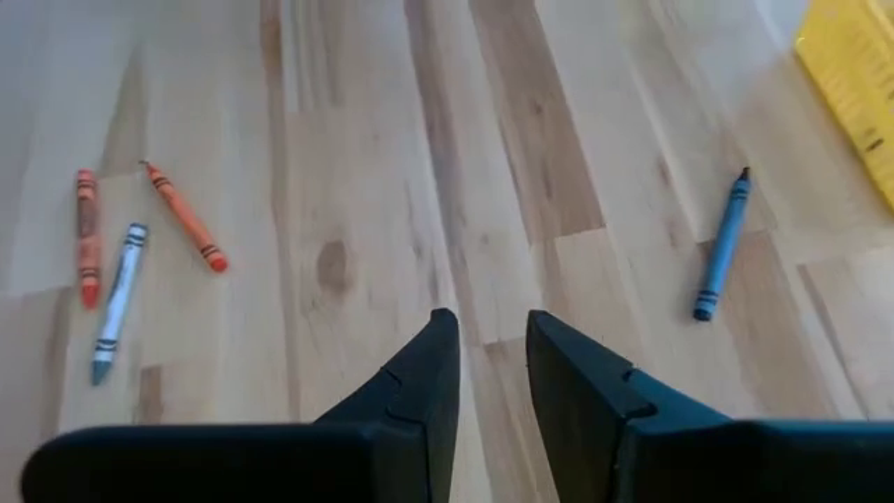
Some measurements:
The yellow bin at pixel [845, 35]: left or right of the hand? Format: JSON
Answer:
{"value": "right"}
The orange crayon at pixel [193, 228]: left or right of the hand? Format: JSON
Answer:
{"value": "left"}
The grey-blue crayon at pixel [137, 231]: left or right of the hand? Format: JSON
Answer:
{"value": "left"}
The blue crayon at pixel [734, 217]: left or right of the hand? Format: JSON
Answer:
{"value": "right"}
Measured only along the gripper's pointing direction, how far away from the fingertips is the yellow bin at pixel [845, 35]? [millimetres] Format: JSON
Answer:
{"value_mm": 162}
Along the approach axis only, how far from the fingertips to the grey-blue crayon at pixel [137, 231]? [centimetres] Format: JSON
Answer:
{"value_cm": 15.8}
